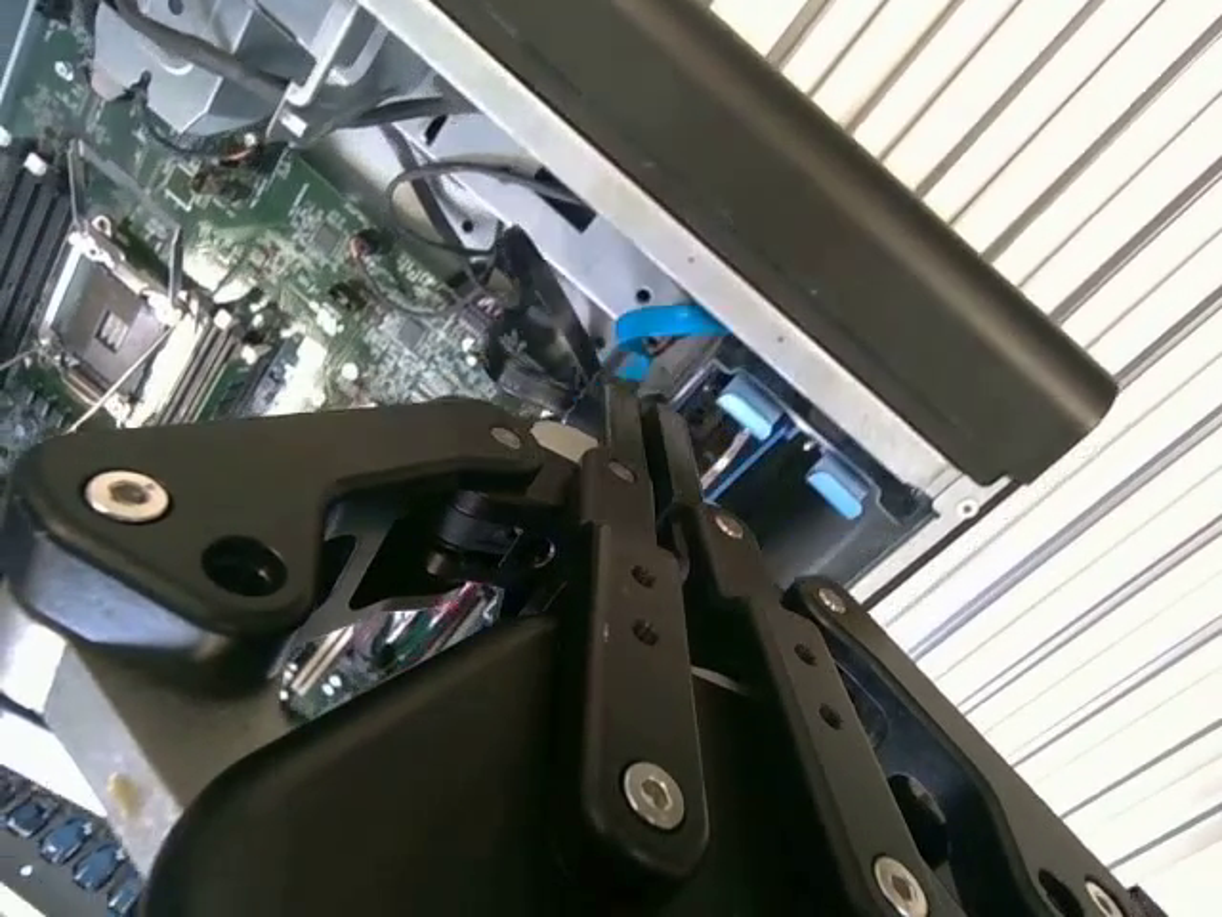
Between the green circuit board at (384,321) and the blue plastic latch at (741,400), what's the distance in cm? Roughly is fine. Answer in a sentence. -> A string stretched from the green circuit board at (384,321) to the blue plastic latch at (741,400) would measure 23 cm.
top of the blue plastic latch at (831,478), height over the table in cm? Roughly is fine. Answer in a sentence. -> The top of the blue plastic latch at (831,478) is 15 cm above the table.
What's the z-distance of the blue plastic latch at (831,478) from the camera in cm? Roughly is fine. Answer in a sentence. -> Measured from the camera, the blue plastic latch at (831,478) is 20 cm away.
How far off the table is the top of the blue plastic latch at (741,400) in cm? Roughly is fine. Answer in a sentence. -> Measured up from the table, the highest point of the blue plastic latch at (741,400) is at 15 cm.
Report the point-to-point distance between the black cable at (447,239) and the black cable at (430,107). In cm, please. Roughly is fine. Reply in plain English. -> Straight-line distance, the black cable at (447,239) to the black cable at (430,107): 12 cm.
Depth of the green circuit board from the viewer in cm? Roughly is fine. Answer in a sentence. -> The scene depth at the green circuit board is 37 cm.
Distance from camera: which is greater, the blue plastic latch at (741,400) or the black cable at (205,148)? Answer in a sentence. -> Of the blue plastic latch at (741,400) and the black cable at (205,148), the camera is farther from the black cable.
